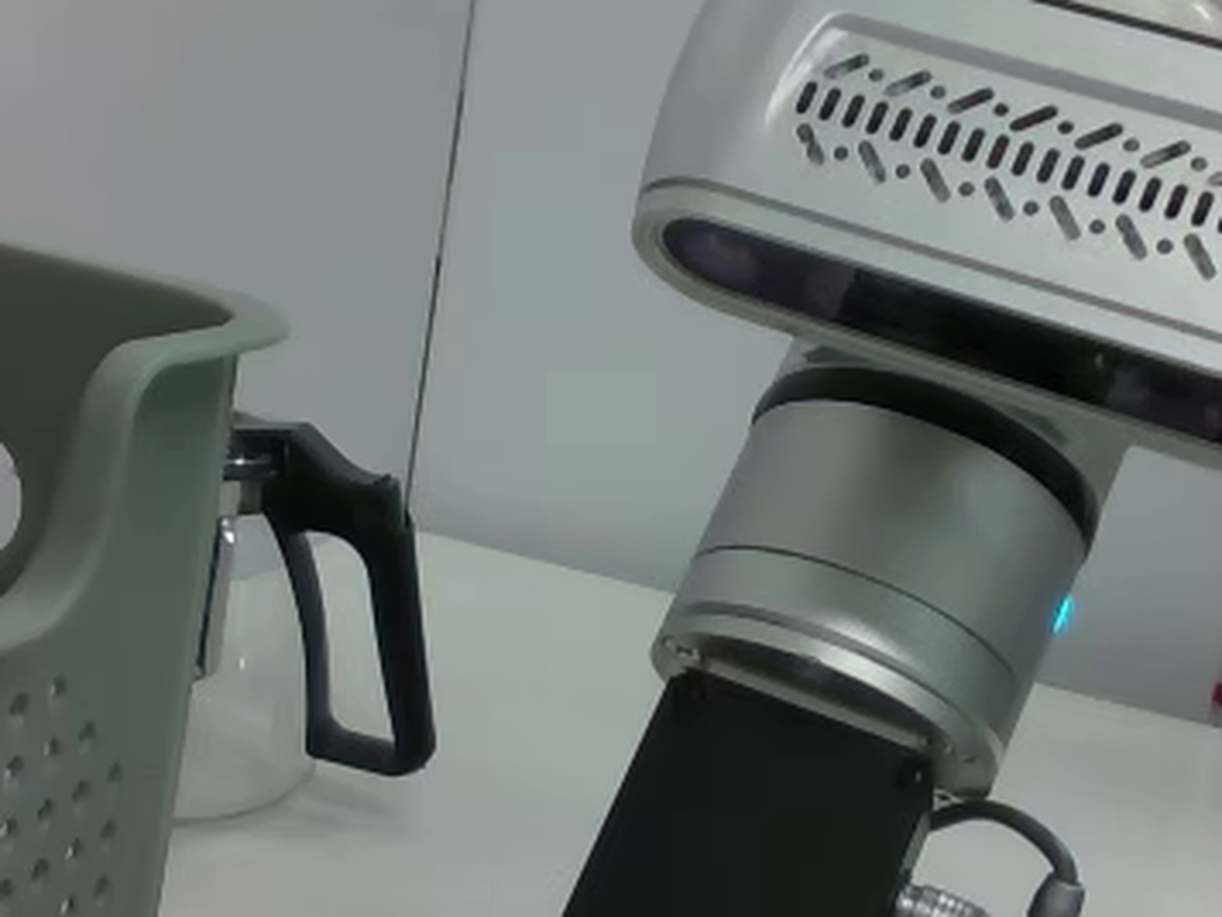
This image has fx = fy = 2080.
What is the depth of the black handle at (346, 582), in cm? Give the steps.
Actual span ~ 11.2 cm
Opposite edges: (309, 426), (393, 773)
Apparent span = sqrt((393 - 309)**2 + (773 - 426)**2) = 357 px
Depth = focal length * actual span / apparent span = 2080 * 11.2 / 357 = 65.3 cm
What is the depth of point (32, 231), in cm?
71.9
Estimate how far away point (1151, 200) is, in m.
0.27
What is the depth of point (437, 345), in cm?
102.0
